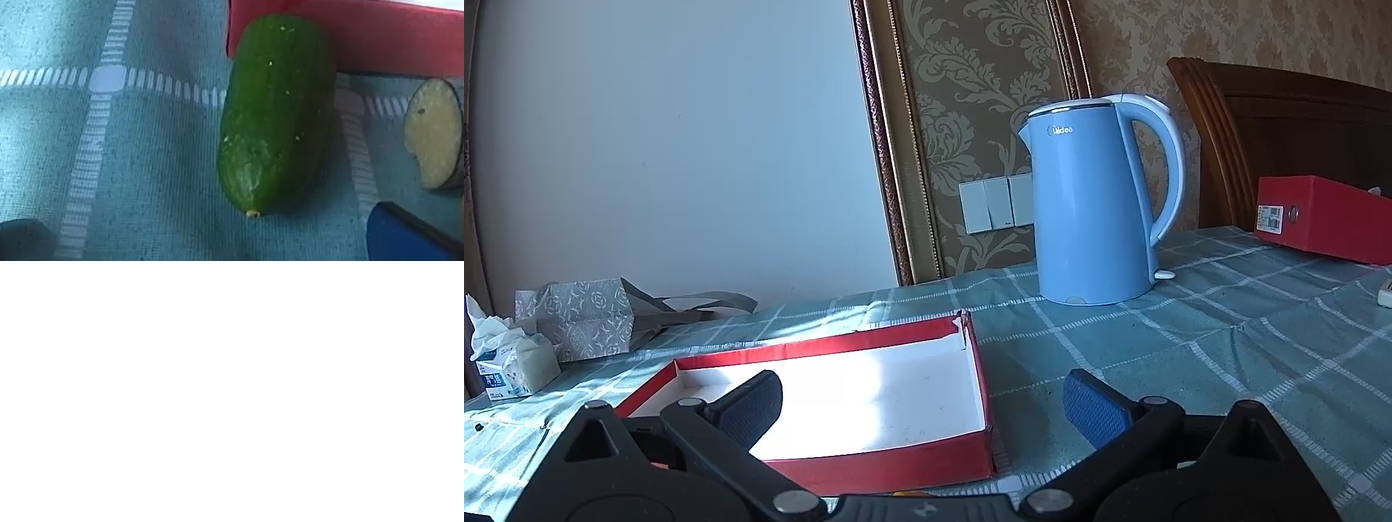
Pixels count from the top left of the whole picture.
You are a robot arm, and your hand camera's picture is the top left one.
the large dark green cucumber near x=277, y=114 est. width = 3.3 centimetres
